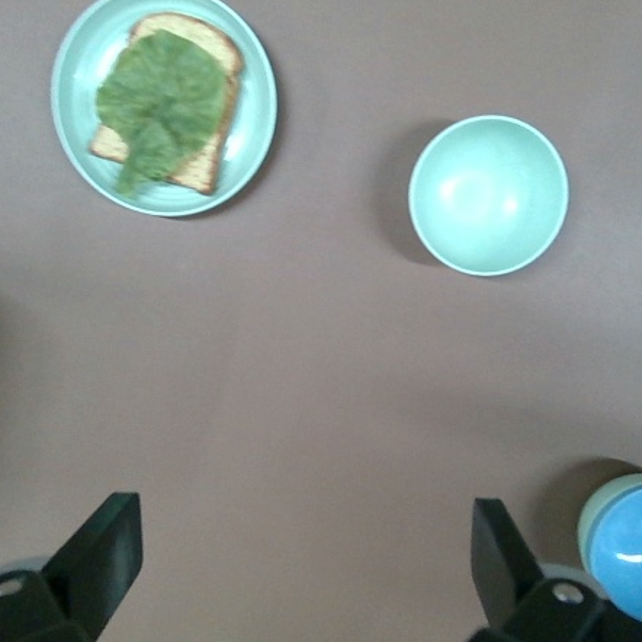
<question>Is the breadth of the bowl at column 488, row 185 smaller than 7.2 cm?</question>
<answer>Nope.</answer>
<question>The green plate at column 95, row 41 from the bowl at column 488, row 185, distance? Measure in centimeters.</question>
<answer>38.1 cm.</answer>
